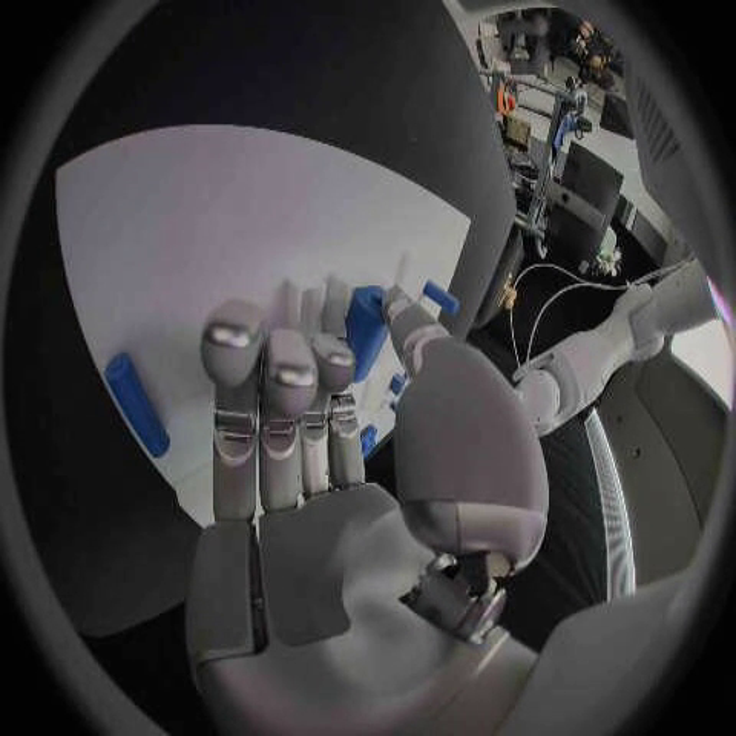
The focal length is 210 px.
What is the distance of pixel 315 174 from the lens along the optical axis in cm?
9.1

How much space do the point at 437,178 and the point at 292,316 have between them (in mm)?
172

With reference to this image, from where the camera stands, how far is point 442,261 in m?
0.243

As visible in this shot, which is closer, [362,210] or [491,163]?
[362,210]

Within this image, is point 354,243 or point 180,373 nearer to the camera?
point 180,373

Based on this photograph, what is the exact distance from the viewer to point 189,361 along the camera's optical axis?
0.295ft

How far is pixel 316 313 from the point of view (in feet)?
0.467

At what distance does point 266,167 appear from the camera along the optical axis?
7.4cm

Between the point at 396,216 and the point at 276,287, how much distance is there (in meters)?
0.105

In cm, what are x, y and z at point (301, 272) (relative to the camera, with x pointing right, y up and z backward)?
(-3.7, 4.6, -11.8)

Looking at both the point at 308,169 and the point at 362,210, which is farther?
the point at 362,210

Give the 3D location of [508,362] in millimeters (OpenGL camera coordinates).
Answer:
(1719, 41, -2061)

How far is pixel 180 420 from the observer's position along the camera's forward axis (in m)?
0.098

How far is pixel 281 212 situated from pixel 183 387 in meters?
0.096

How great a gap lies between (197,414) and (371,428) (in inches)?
10.45

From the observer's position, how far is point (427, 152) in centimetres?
13.4

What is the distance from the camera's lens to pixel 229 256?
0.083 metres

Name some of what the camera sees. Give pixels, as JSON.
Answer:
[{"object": "short blue bar", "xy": [138, 402]}]
